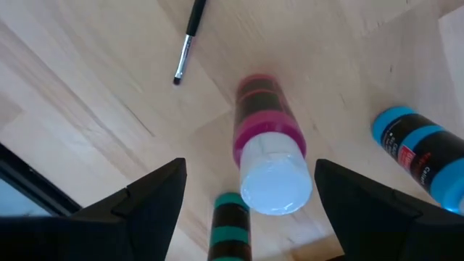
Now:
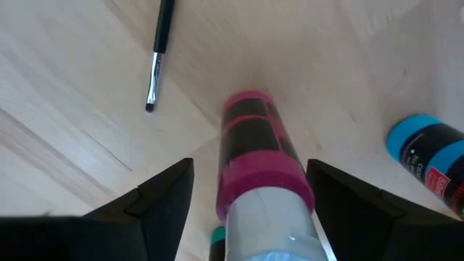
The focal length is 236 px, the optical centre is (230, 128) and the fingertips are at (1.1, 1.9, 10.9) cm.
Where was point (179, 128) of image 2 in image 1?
[199, 101]
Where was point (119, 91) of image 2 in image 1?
[153, 65]
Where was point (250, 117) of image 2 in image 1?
[261, 90]
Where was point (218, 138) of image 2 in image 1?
[232, 112]
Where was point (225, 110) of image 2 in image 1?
[239, 89]
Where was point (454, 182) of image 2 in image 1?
[418, 156]
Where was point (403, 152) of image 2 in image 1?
[384, 135]
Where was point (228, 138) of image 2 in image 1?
[242, 105]
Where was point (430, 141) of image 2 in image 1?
[404, 125]
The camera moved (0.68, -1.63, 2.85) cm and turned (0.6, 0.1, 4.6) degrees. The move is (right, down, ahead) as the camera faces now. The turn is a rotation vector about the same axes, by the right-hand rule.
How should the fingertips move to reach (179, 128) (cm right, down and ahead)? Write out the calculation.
In image 1: (199, 101)
Lens distortion: small
Corrected for the turn = (199, 101) rotated by (-0.6, -0.1, -4.6) degrees = (197, 106)
Disparity in y = 106 - 128 = -22 px
Pixels from centre = 106 - 128 = -22 px
Depth = (focal length * move down - pixels from centre * move ahead) / disparity = (236 * (-1.63) - (-22) * 2.85) / (-22) = (-384.68 - (-62.7)) / (-22) = -321.98 / (-22) = 14.6 cm
Right of the camera = (x - centre x) * depth / focal length = (179 - 230) * 14.6 / 236 = -3.2 cm
Down from the camera = (y - centre y) * depth / focal length = (128 - 128) * 14.6 / 236 = 0.0 cm
Offset = (right, down, depth) - fingertips = (-3.2, 0.0, 14.6) - (1.1, 1.9, 10.9) = (-4.3, -1.9, 3.7) cm
Is that point where the fingertips would close? no
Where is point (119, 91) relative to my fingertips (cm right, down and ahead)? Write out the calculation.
In image 1: (153, 65)
Lens distortion: small
Corrected for the turn = (153, 65) rotated by (-0.6, -0.1, -4.6) degrees = (148, 74)
Disparity in x = 148 - 119 = 29 px
Pixels from centre = 148 - 230 = -82 px
Depth = (focal length * move right - pixels from centre * move ahead) / disparity = (236 * 0.68 - (-82) * 2.85) / 29 = (160.48 - (-233.7)) / 29 = 394.18 / 29 = 13.6 cm
Right of the camera = (x - centre x) * depth / focal length = (119 - 230) * 13.6 / 236 = -6.4 cm
Down from the camera = (y - centre y) * depth / focal length = (91 - 128) * 13.6 / 236 = -2.1 cm
Offset = (right, down, depth) - fingertips = (-6.4, -2.1, 13.6) - (1.1, 1.9, 10.9) = (-7.5, -4.0, 2.7) cm
Is that point where the fingertips would close? no
